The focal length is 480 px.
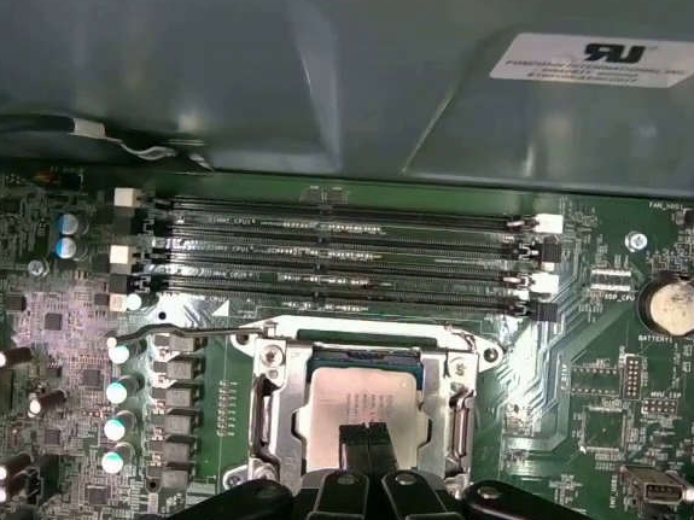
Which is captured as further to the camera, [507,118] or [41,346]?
[41,346]

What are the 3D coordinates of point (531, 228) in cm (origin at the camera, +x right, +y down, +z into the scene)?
(6.5, -1.1, 16.9)

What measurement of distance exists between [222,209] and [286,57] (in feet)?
0.348

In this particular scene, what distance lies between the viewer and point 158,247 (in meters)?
0.177

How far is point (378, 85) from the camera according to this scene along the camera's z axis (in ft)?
0.297

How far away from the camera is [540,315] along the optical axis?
0.539ft

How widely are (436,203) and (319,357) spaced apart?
0.072 meters

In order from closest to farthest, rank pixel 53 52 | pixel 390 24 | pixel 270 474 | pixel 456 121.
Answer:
pixel 390 24
pixel 53 52
pixel 456 121
pixel 270 474

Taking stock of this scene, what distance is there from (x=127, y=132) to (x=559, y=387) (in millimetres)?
177

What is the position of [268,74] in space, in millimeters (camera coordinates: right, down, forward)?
(-15, -36, 91)

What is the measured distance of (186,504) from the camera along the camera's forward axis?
0.182 metres

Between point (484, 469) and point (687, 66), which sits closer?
point (687, 66)

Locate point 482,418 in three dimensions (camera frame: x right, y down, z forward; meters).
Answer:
(0.051, 0.060, 0.183)

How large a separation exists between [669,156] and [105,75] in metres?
0.139

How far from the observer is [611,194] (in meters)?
0.182

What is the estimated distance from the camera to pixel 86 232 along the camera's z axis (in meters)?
0.182

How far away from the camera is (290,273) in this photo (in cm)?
18.1

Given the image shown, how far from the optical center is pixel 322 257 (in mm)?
181

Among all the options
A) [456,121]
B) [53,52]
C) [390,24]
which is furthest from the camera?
[456,121]

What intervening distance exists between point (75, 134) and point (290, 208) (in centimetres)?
7.5

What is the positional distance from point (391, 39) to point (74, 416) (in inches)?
7.27

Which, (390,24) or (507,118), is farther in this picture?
(507,118)

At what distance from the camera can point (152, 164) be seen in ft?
0.592
